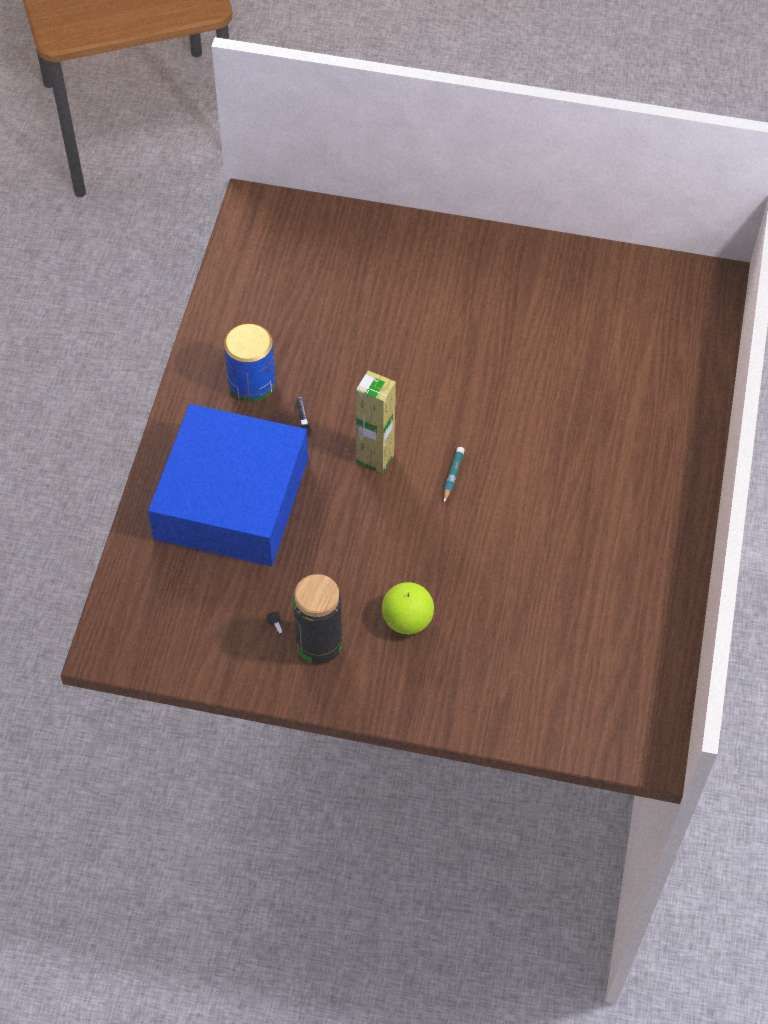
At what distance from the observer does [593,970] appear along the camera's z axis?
322.2 cm

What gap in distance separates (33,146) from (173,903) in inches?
77.56

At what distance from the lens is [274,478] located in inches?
102.07

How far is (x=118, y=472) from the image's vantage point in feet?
12.45

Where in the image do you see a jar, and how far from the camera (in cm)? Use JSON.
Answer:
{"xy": [318, 619], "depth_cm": 240.6}

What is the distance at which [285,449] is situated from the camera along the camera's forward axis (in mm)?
2620

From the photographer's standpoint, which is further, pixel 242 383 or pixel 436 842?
pixel 436 842

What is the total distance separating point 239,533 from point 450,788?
105.4 centimetres

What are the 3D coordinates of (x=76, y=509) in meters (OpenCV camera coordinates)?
(-0.654, -0.005, 3.743)

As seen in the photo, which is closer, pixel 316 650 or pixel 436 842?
pixel 316 650

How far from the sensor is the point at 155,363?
395.0cm

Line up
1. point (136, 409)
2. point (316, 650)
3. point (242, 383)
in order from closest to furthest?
point (316, 650) < point (242, 383) < point (136, 409)

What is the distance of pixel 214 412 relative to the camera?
104.53 inches

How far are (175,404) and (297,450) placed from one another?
0.841ft

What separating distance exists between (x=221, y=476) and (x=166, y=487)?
3.23 inches

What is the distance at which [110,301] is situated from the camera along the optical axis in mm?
4043

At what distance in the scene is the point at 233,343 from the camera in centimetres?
268.9

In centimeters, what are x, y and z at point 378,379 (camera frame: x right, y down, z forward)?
(-0.8, -19.2, 255.4)
